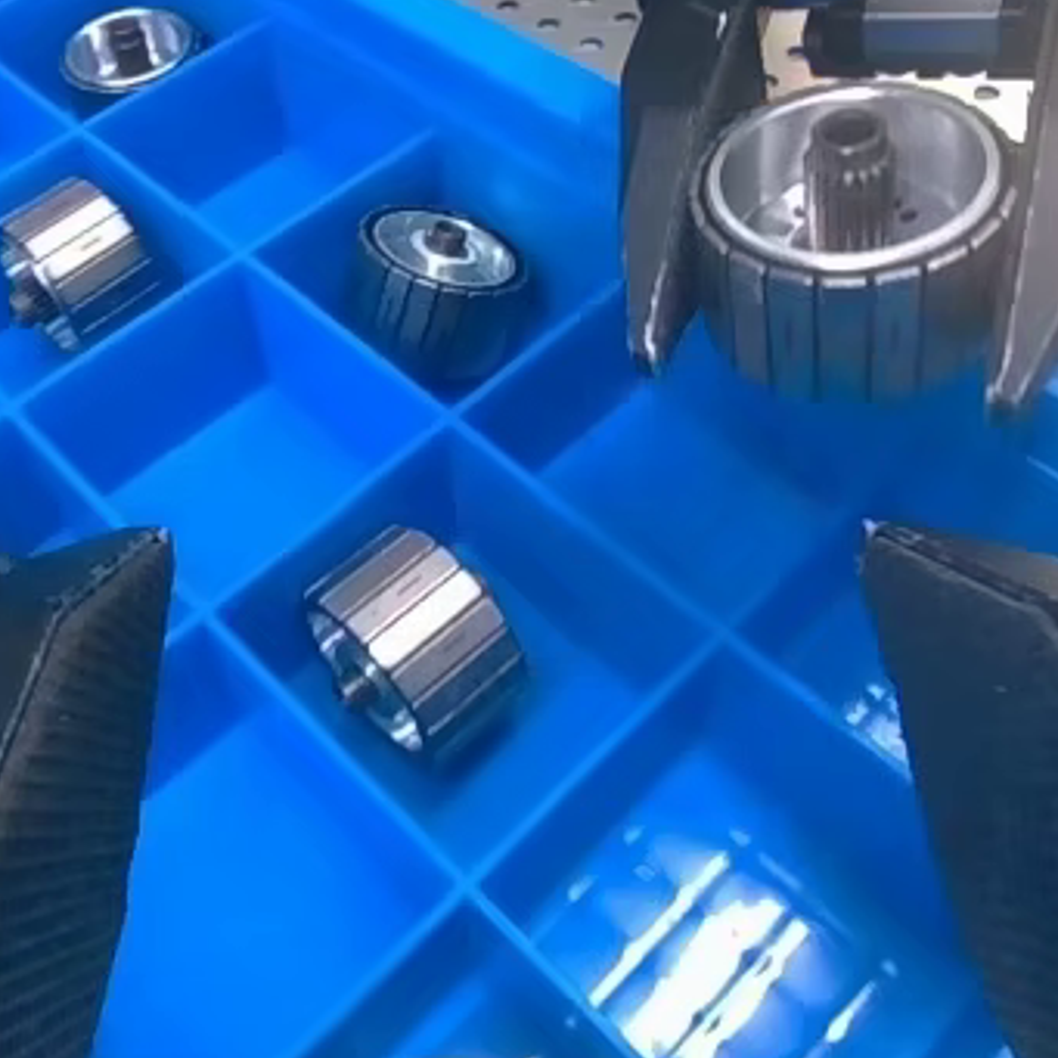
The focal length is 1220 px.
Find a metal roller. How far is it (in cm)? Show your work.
Pixel: (414, 637)
Edges: (351, 559), (479, 727)
Size in pixels = sqrt((479 - 351)^2 + (727 - 559)^2) = 211 px
Physical size: about 3.2 cm
Depth = focal length * physical size / size in pixels = 1220 * 3.2 / 211 = 18.5 cm
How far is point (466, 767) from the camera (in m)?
0.195
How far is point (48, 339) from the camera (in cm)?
26.0
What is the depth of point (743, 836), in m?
0.184
